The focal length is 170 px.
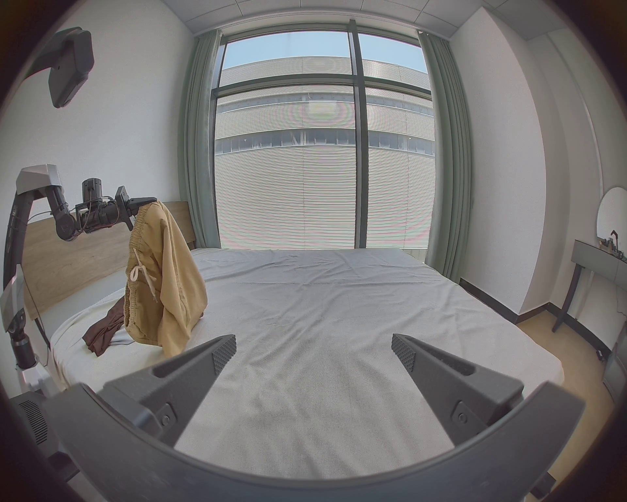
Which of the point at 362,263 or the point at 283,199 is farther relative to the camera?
the point at 283,199

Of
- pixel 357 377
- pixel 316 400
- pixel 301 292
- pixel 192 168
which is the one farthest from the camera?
pixel 192 168

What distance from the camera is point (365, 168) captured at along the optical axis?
132.5 cm

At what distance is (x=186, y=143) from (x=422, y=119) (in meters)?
2.280

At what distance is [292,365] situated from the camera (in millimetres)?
379

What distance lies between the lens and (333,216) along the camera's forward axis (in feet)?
5.119

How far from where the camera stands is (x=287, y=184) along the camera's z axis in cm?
147.8

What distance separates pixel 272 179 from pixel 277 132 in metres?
0.458

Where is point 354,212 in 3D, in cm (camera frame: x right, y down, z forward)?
(39.3, -37.1, 155.6)

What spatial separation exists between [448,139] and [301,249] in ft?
5.783

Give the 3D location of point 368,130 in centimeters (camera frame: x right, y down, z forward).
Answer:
(49.2, -108.0, 127.6)

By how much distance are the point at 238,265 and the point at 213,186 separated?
963 millimetres

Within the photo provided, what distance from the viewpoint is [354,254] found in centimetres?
130.3

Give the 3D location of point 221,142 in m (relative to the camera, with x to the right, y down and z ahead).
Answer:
(-0.908, -1.079, 1.369)

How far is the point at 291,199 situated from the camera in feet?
4.956

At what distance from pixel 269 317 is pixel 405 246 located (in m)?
1.439

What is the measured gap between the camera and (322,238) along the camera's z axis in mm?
1604

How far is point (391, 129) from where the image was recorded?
1262mm

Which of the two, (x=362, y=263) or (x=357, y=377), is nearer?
(x=357, y=377)

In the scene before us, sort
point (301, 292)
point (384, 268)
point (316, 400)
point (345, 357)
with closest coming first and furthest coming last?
1. point (316, 400)
2. point (345, 357)
3. point (301, 292)
4. point (384, 268)

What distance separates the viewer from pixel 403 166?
133.7 cm

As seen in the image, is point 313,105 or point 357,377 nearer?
point 357,377

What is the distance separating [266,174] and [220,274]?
1007 millimetres
